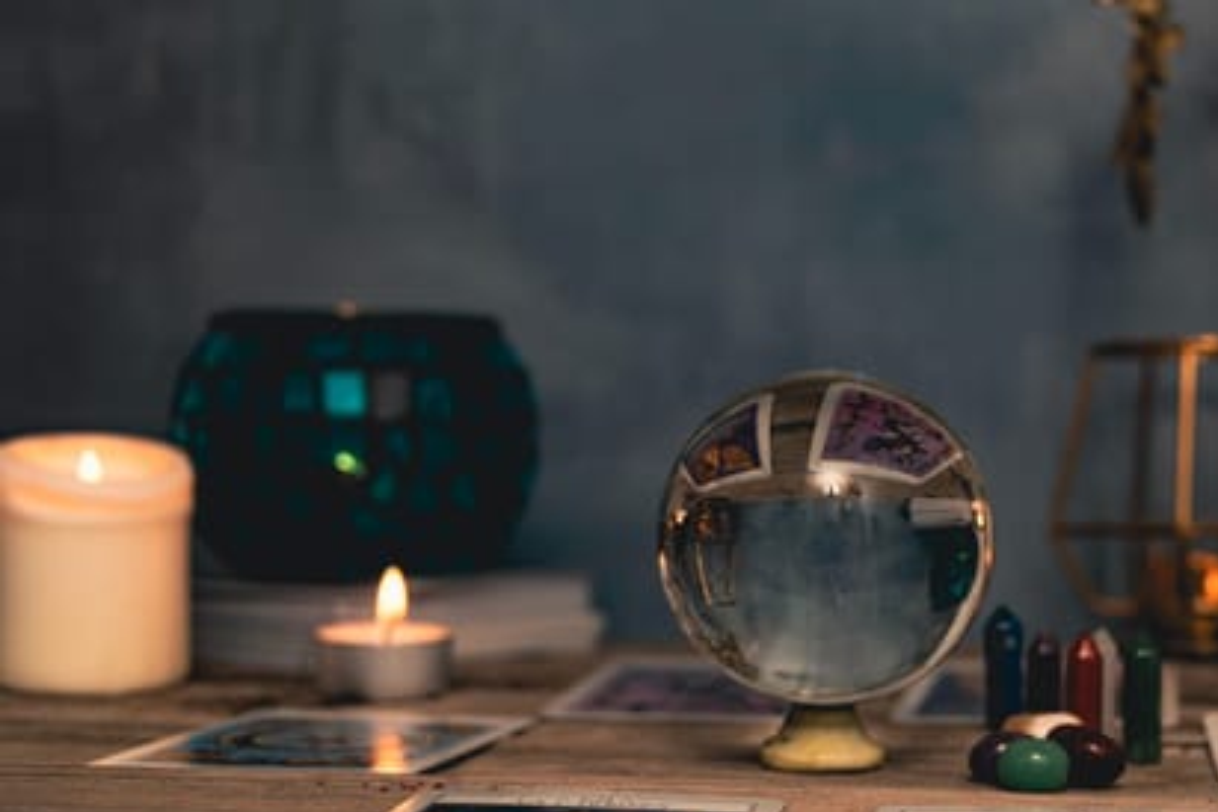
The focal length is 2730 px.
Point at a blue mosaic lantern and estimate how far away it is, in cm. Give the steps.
Position in the image: (357, 443)
Edges: (173, 437), (537, 451)
Apparent size = √((537 - 173)² + (451 - 437)²) = 364 px
Physical size ≈ 10.4 cm
Depth = focal length × physical size / apparent size = 2730 × 10.4 / 364 = 78.0 cm
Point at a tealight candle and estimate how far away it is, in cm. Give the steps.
Position in the image: (383, 650)
Edges: (318, 659), (451, 641)
Apparent size = √((451 - 318)² + (659 - 641)²) = 134 px
Physical size ≈ 3.6 cm
Depth = focal length × physical size / apparent size = 2730 × 3.6 / 134 = 73.3 cm
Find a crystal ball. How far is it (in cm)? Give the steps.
Position in the image: (825, 537)
Edges: (662, 508), (988, 573)
Apparent size = √((988 - 662)² + (573 - 508)²) = 332 px
Physical size ≈ 7.4 cm
Depth = focal length × physical size / apparent size = 2730 × 7.4 / 332 = 60.8 cm
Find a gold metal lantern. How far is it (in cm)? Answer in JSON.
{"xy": [1195, 484], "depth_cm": 84.7}
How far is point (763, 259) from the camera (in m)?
0.86
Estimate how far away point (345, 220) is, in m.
0.88
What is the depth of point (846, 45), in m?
0.85
